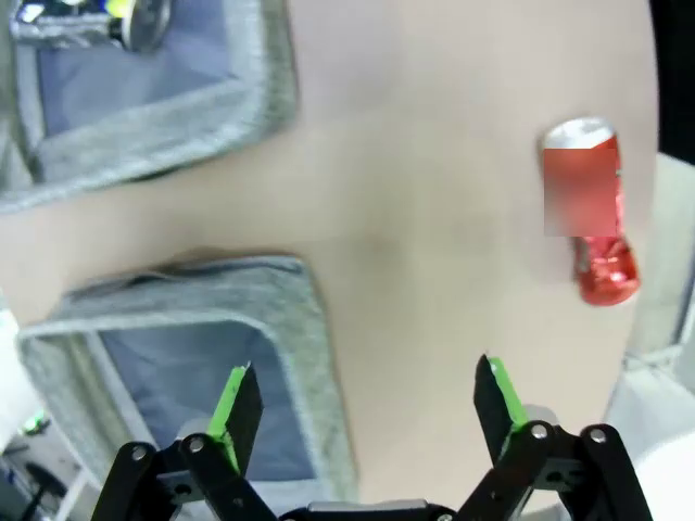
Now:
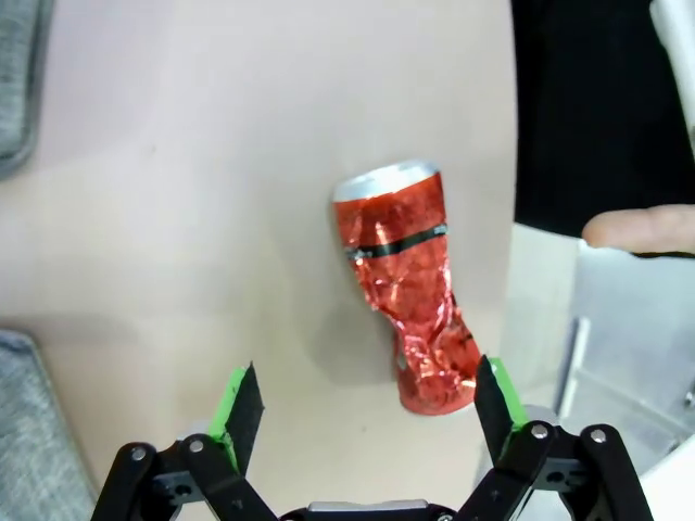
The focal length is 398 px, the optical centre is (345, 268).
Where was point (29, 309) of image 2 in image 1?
[299, 237]
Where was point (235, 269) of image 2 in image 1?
[468, 198]
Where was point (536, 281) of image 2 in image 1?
[665, 201]
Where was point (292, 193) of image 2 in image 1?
[508, 142]
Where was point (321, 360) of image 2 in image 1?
[524, 265]
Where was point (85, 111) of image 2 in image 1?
[341, 82]
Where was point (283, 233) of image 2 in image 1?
[502, 172]
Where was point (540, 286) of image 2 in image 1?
[668, 206]
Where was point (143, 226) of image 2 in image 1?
[401, 169]
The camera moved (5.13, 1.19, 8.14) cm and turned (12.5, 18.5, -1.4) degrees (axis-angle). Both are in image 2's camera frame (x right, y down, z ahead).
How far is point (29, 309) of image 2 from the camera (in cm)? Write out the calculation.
In image 1: (299, 237)
Lens distortion: too large to triangulate
Depth by eye ≈ 16.1 cm
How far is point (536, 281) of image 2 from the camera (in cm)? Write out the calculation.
In image 1: (665, 201)
Lens distortion: too large to triangulate
Depth by eye ≈ 138.6 cm
